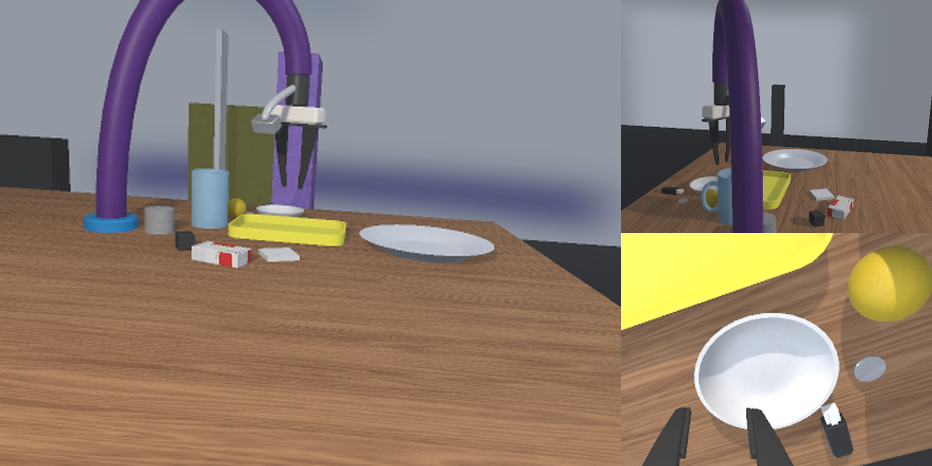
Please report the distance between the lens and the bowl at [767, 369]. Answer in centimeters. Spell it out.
twenty-two centimetres

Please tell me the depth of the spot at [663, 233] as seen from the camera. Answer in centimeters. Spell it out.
sixteen centimetres

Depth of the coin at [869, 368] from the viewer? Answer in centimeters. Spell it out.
twenty-four centimetres

